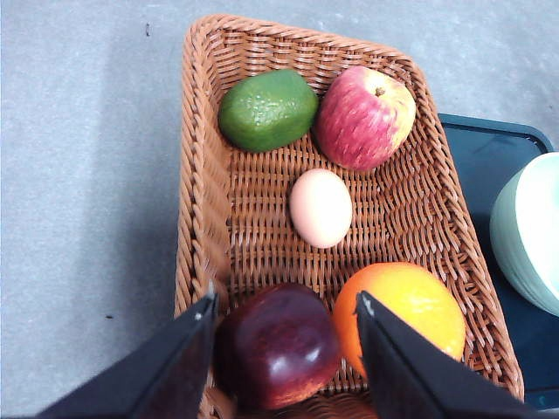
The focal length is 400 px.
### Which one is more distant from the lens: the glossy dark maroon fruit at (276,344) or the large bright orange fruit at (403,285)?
large bright orange fruit

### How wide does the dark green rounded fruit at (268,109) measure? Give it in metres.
0.052

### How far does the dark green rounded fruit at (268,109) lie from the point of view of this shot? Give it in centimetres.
27.5

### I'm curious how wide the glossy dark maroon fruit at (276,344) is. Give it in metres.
0.066

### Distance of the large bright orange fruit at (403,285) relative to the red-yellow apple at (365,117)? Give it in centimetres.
11.9

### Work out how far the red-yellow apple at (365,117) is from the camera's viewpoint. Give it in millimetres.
278

